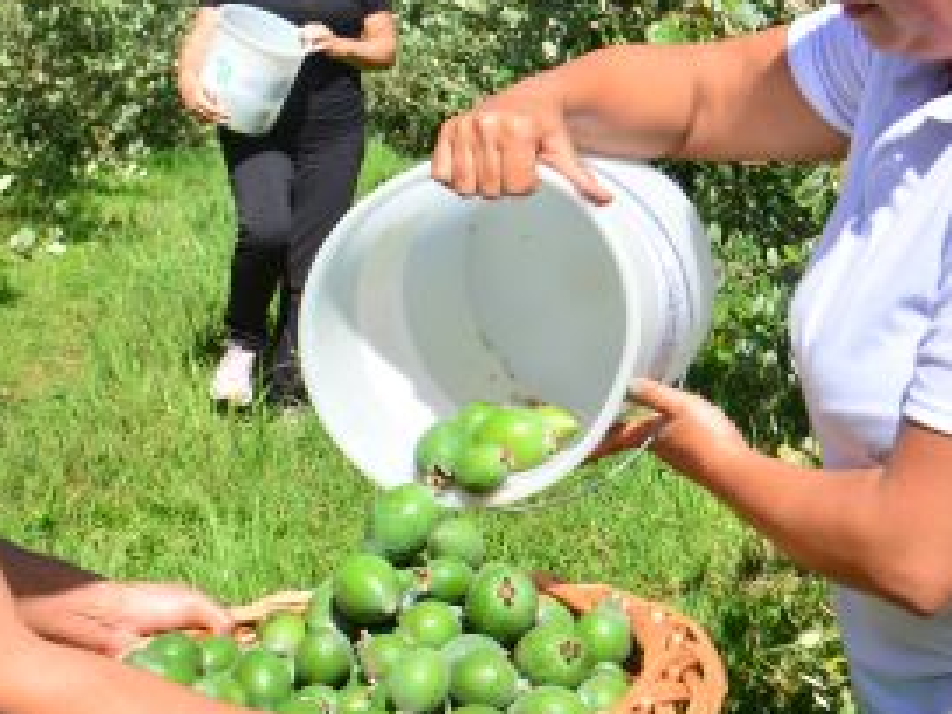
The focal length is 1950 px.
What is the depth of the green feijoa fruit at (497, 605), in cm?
234.6
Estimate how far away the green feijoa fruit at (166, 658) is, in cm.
219.5
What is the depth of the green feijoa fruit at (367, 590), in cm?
236.1
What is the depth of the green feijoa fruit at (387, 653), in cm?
227.6
